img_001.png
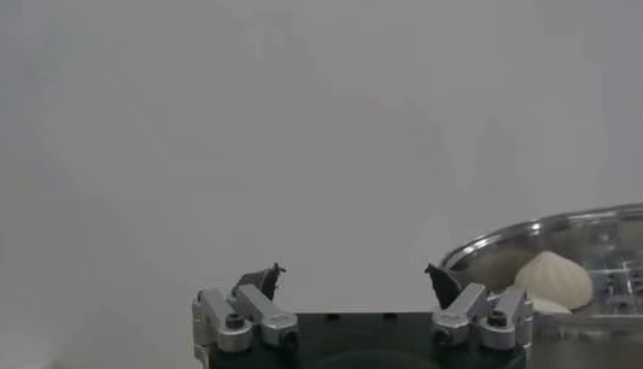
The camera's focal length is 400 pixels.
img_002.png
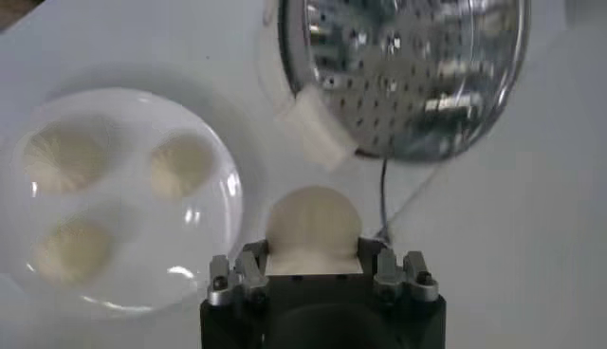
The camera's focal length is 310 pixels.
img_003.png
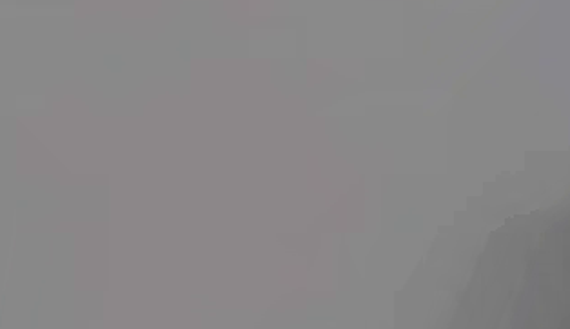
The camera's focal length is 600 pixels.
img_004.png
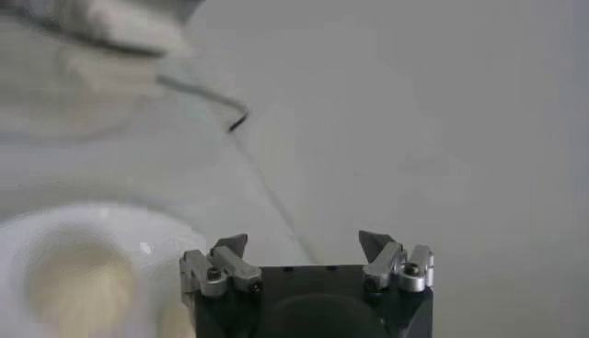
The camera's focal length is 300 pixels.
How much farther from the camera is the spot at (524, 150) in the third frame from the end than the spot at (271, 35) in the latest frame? 16 centimetres
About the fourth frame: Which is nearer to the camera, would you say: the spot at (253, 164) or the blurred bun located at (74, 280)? the blurred bun located at (74, 280)
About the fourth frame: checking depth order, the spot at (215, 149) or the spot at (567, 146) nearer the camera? the spot at (567, 146)
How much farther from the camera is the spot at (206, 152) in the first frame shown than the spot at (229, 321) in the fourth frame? 51 centimetres
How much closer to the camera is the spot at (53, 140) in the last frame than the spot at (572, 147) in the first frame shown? 29 centimetres
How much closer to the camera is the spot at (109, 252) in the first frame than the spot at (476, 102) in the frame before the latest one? 10 centimetres
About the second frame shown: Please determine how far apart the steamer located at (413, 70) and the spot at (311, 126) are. 17 centimetres
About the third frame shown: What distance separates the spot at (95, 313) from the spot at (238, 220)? 19 centimetres
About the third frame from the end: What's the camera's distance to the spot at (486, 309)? 78 centimetres
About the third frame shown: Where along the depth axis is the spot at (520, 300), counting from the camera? 72 centimetres
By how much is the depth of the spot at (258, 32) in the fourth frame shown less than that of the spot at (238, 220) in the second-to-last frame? 10 centimetres
